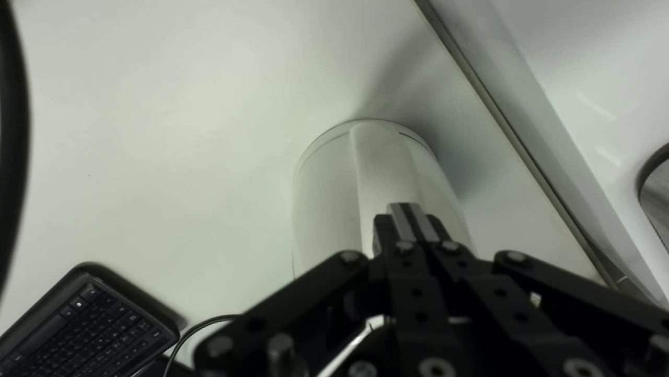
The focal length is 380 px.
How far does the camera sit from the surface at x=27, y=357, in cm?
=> 52.7cm
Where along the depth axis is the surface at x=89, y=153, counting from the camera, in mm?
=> 405mm
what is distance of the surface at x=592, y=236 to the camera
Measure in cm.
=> 41.5cm
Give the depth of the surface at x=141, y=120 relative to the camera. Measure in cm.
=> 38.9cm
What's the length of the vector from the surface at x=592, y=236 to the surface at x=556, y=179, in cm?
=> 10.0cm
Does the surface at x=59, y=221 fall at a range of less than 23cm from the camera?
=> no
